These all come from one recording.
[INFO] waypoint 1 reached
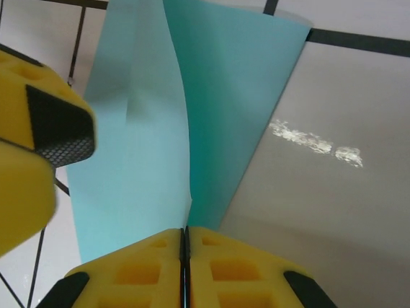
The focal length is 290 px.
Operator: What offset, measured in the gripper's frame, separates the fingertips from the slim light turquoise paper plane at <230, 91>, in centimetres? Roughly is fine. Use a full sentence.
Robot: Seen from the gripper's frame, the fingertips reach the slim light turquoise paper plane at <230, 91> by moving 2 cm to the right, 4 cm up and 3 cm forward.
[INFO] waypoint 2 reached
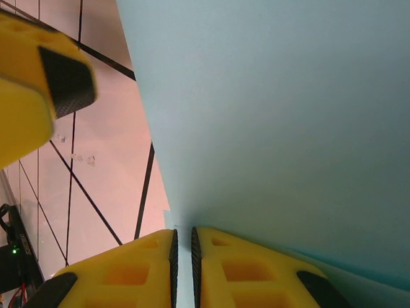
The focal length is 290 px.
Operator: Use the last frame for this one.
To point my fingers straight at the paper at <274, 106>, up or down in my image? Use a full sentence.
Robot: To point straight at the paper at <274, 106>, the robot's hand shifts in its camera picture up.
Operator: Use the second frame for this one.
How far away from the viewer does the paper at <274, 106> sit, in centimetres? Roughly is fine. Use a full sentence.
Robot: The depth of the paper at <274, 106> is 8 cm.
